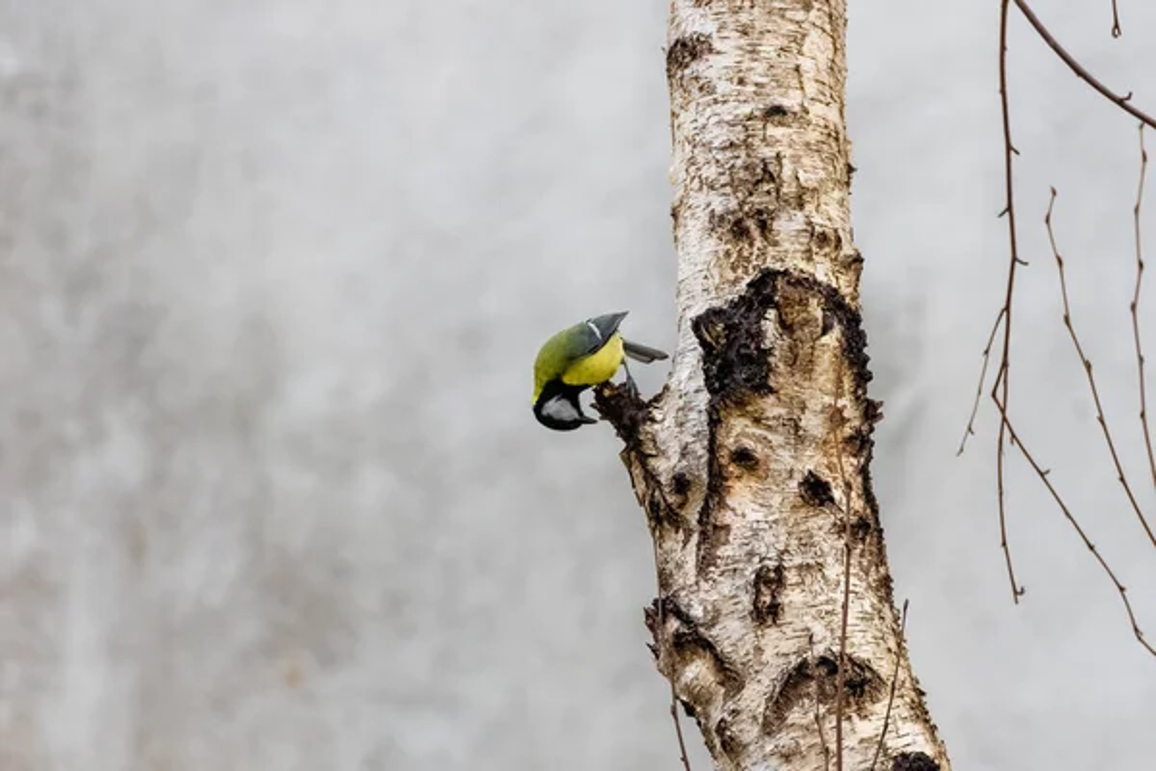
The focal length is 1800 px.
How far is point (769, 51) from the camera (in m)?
0.75
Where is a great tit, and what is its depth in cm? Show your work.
Pixel: (580, 369)
Endpoints: (534, 413), (625, 317)
Span in pixels = √((625 - 534)² + (413 - 317)²) = 132 px
Physical span ≈ 9.5 cm
Distance = focal length · physical span / span in pixels = 1800 · 9.5 / 132 = 129.5 cm
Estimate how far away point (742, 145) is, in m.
0.73
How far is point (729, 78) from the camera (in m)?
0.75
